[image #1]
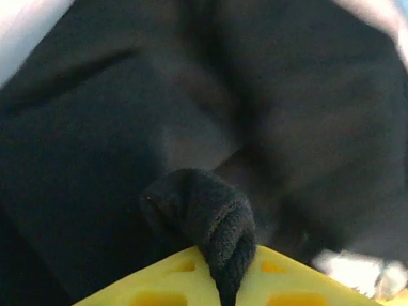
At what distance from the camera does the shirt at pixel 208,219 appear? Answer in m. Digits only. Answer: 0.08
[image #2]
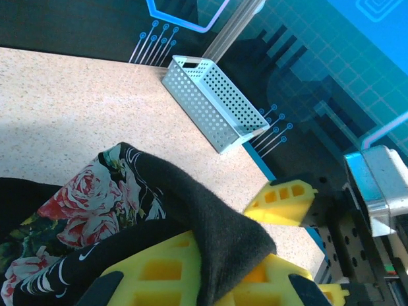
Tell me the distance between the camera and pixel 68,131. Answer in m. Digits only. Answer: 0.44
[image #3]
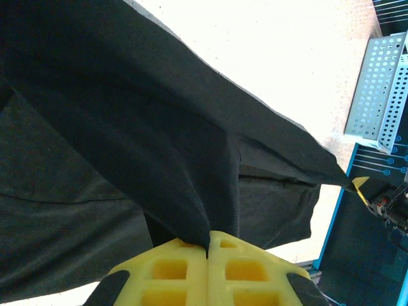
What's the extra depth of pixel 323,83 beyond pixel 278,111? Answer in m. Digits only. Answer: 0.10
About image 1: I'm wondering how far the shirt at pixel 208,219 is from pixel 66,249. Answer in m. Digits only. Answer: 0.08
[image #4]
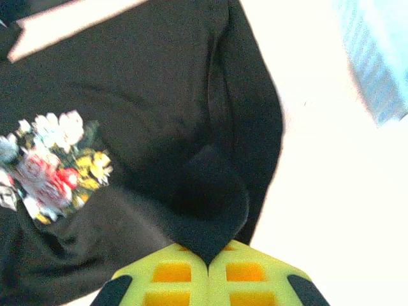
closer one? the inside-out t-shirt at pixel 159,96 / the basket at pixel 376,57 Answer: basket
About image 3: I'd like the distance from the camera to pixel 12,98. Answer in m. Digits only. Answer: 0.18
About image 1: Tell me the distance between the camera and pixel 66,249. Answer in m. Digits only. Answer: 0.15
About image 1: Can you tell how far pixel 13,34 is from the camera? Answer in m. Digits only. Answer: 0.23
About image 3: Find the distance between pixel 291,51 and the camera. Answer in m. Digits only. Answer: 0.43
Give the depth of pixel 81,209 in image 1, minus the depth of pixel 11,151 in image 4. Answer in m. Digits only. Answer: -0.24
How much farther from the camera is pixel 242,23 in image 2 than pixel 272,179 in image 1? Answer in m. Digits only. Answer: 0.56
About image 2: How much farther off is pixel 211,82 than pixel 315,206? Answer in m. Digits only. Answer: 0.63
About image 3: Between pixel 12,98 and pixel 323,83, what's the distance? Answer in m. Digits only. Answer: 0.55
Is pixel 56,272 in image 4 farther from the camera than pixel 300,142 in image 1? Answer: yes
